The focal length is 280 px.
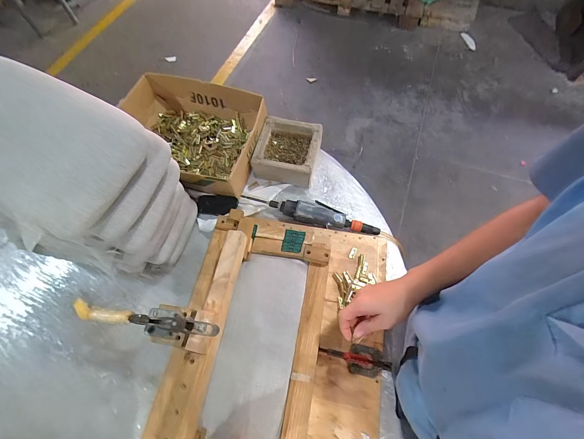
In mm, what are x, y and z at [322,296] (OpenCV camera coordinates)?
(68, 168, 612)

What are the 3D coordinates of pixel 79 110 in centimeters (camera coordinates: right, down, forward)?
(-32.1, -16.4, 42.1)

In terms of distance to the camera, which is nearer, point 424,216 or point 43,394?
point 43,394

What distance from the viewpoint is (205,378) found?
0.50 metres

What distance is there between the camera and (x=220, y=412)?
512 mm

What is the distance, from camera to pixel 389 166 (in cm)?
171.0

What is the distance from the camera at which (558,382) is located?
19.5 centimetres

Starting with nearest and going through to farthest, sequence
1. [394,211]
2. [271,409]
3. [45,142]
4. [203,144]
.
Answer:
[45,142]
[271,409]
[203,144]
[394,211]

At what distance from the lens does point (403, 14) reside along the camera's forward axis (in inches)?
79.13

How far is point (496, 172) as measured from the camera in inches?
66.74

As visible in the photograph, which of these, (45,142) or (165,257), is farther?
(165,257)

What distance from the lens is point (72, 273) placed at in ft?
2.33

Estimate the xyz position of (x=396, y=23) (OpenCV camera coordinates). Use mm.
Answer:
(790, -1482, 2104)

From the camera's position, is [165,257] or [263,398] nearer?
[263,398]

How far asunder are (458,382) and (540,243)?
7.51 inches

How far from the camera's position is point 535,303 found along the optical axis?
224mm

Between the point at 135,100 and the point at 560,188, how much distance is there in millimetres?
1012

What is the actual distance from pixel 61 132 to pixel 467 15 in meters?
2.51

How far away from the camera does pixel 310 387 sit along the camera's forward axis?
0.53 metres

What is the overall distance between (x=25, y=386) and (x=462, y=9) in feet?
9.10

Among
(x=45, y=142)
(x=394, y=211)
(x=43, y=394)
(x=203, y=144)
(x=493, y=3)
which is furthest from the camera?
(x=493, y=3)

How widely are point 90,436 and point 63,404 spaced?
3.56 inches

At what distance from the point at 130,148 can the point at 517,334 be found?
19.59 inches
